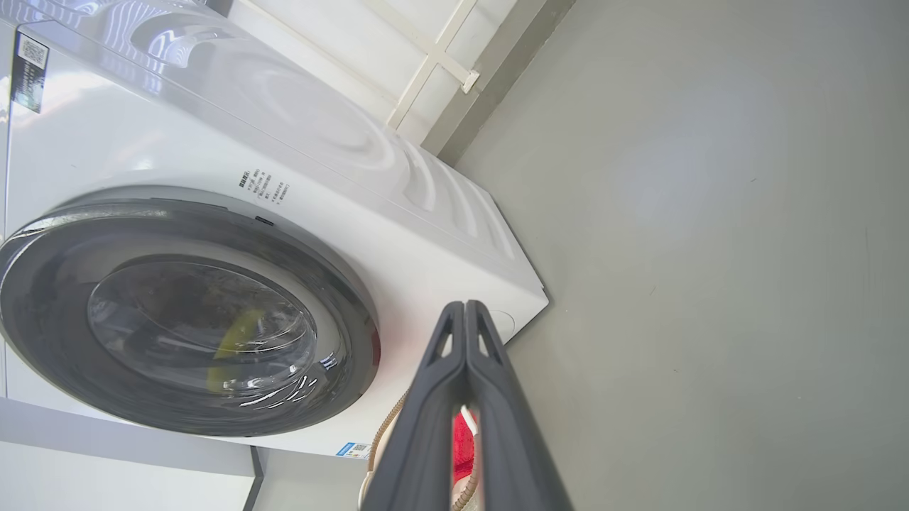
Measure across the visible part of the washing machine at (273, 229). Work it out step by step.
Physical span ≈ 70.8 cm
Edges: (273, 50), (273, 447)
Apparent span = 447 - 50 = 397 px
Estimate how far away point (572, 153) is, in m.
0.689
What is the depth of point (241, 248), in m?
0.361
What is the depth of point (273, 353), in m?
0.541
